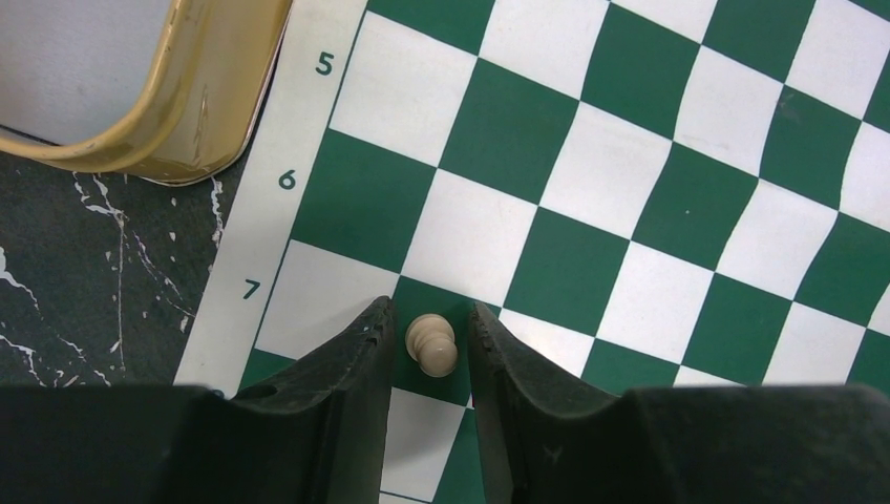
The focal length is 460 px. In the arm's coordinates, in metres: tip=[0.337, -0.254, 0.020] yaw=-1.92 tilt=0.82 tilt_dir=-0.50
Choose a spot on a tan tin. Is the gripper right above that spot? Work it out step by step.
Tan tin: pixel (177, 139)
Spot straight below the gripper: (429, 310)
Error right in the image ≈ -0.063 m
Error up in the image ≈ 0.047 m
Image right, in the arm's axes = (cos(yaw), sin(yaw)) = (cos(-1.92), sin(-1.92)) = (-0.342, -0.940)
Image up, in the arm's axes = (-sin(yaw), cos(yaw)) = (0.940, -0.342)
Move = error right * image right + error up * image up = -0.063 * (-0.342, -0.940) + 0.047 * (0.940, -0.342) = (0.066, 0.043) m
New position = tip + move = (0.337, -0.254) + (0.066, 0.043) = (0.403, -0.211) m
Length of the move = sqrt(0.066^2 + 0.043^2) = 0.079 m
Lined up (within 0.02 m)? 0.079 >= 0.02, so no
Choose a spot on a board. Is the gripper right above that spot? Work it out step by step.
Board: pixel (591, 163)
Spot straight below the gripper: (429, 310)
Error right in the image ≈ 0.055 m
Error up in the image ≈ 0.050 m
Image right, in the arm's axes = (cos(yaw), sin(yaw)) = (cos(-1.92), sin(-1.92)) = (-0.342, -0.940)
Image up, in the arm's axes = (-sin(yaw), cos(yaw)) = (0.940, -0.342)
Move = error right * image right + error up * image up = 0.055 * (-0.342, -0.940) + 0.050 * (0.940, -0.342) = (0.028, -0.069) m
New position = tip + move = (0.337, -0.254) + (0.028, -0.069) = (0.365, -0.323) m
Length of the move = sqrt(0.028^2 + (-0.069)^2) = 0.074 m
Lined up (within 0.02 m)? 0.074 >= 0.02, so no
